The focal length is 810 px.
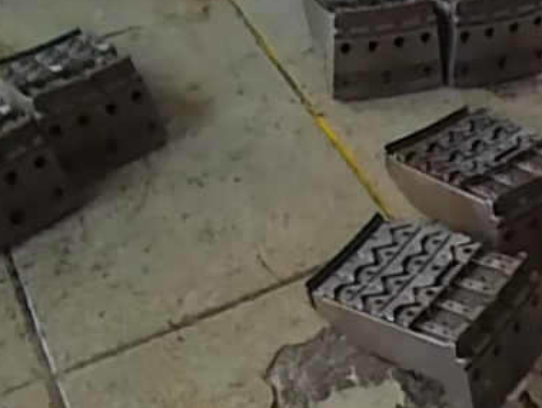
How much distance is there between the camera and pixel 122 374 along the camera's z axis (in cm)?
50.0

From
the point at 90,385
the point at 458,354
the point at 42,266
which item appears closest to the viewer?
the point at 458,354

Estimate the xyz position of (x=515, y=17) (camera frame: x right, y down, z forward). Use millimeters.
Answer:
(193, -147, 641)

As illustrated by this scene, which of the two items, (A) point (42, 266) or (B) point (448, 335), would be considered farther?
(A) point (42, 266)

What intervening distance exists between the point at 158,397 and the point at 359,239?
0.164 metres

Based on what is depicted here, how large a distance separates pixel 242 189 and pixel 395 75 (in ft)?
0.528

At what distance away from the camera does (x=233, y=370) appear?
1.636 ft

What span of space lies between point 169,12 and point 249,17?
0.072 m

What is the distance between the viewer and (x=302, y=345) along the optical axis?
51.1 centimetres

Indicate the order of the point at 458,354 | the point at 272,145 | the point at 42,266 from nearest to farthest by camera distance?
the point at 458,354
the point at 42,266
the point at 272,145

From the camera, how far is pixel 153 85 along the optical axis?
665 millimetres

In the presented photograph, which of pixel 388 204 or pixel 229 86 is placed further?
pixel 229 86

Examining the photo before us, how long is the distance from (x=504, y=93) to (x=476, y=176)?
159mm

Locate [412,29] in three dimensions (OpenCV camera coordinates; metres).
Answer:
(0.110, -0.135, 0.631)

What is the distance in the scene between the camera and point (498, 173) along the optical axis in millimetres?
528

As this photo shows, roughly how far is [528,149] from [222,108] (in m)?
0.241

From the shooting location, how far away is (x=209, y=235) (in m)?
0.569

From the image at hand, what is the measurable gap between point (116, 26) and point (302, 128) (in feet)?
0.666

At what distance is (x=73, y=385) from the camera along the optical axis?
496 mm

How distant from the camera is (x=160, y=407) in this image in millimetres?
484

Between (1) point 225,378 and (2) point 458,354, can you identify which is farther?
(1) point 225,378

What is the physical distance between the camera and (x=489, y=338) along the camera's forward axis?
1.477 ft

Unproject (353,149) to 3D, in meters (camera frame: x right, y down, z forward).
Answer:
(0.063, -0.041, 0.619)
